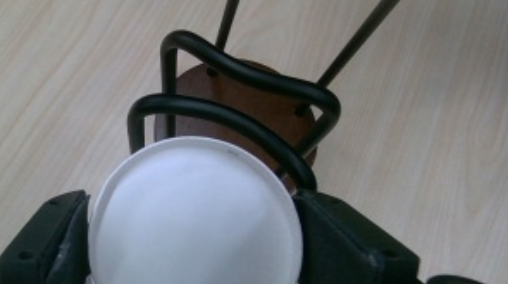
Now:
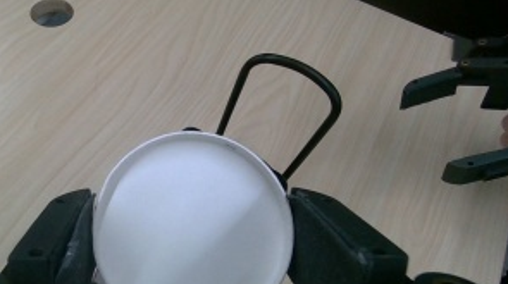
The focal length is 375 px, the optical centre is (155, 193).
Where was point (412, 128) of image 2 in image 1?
[476, 5]
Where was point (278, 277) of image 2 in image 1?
moved
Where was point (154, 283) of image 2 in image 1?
moved
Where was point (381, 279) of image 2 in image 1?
on the gripper
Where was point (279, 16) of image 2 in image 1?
out of view
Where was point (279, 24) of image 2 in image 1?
out of view
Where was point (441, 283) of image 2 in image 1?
on the gripper
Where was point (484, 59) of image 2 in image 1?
out of view
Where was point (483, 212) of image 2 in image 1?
out of view
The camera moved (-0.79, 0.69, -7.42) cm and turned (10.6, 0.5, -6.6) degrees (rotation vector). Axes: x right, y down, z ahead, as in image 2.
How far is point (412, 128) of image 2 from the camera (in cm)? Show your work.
Match in image 1: (476, 5)
Lens distortion: small
Without the rotation = (476, 5) rotated by (-10.6, -0.5, 6.6) degrees = (465, 120)
Disparity in x = 465 - 412 = 53 px
Pixels from centre = 465 - 155 = 310 px
Depth = (focal length * move right - pixels from centre * move ahead) / disparity = (375 * (-0.79) - 310 * (-7.42)) / 53 = (-296.25 - (-2300.2)) / 53 = 2003.95 / 53 = 37.8 cm
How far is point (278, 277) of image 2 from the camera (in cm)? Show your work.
Match in image 1: it moved, so can't triangulate
Depth by eye ≈ 9.0 cm
